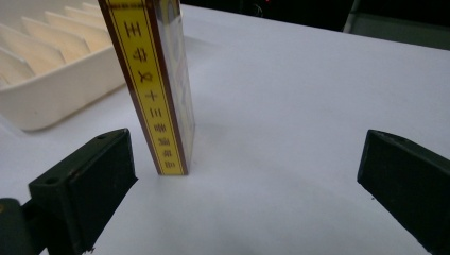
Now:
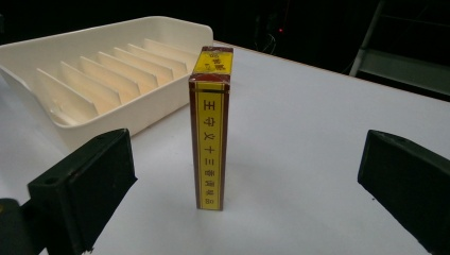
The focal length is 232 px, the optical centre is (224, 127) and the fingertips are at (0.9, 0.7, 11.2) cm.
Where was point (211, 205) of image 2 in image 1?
[173, 169]
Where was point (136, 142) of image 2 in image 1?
[94, 110]
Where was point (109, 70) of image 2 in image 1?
[55, 29]
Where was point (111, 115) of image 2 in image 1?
[53, 75]
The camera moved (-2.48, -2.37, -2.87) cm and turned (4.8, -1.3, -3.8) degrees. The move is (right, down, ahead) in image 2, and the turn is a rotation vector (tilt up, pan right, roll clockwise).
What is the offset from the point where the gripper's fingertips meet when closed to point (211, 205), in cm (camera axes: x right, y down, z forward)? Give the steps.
In image 1: (173, 169)
Lens distortion: small
Corrected for the turn = (173, 169) rotated by (-4.8, 1.3, 3.8) degrees = (174, 186)
Disparity in x = 174 - 211 = -37 px
Pixels from centre = 174 - 224 = -50 px
Depth = (focal length × move right - pixels from centre × move ahead) / disparity = (232 × (-2.48) - (-50) × (-2.87)) / (-37) = (-575.36 - 143.5) / (-37) = -718.86 / (-37) = 19.4 cm
Right of the camera = (x - centre x) × depth / focal length = (211 - 224) × 19.4 / 232 = -1.1 cm
Down from the camera = (y - centre y) × depth / focal length = (205 - 127) × 19.4 / 232 = 6.5 cm
From the fingertips = (right, down, depth) - fingertips = (-1.1, 6.5, 19.4) - (0.9, 0.7, 11.2) = (-2.0, 5.8, 8.2) cm
Is that point where the fingertips would close? no
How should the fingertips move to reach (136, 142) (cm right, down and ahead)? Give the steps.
In image 1: (94, 110)
Lens distortion: small
Corrected for the turn = (94, 110) rotated by (-4.8, 1.3, 3.8) degrees = (102, 121)
Disparity in x = 102 - 136 = -34 px
Pixels from centre = 102 - 224 = -122 px
Depth = (focal length × move right - pixels from centre × move ahead) / disparity = (232 × (-2.48) - (-122) × (-2.87)) / (-34) = (-575.36 - 350.14) / (-34) = -925.5 / (-34) = 27.2 cm
Right of the camera = (x - centre x) × depth / focal length = (136 - 224) × 27.2 / 232 = -10.3 cm
Down from the camera = (y - centre y) × depth / focal length = (142 - 127) × 27.2 / 232 = 1.8 cm
From the fingertips = (right, down, depth) - fingertips = (-10.3, 1.8, 27.2) - (0.9, 0.7, 11.2) = (-11.2, 1.1, 16.0) cm
Is that point where the fingertips would close? no
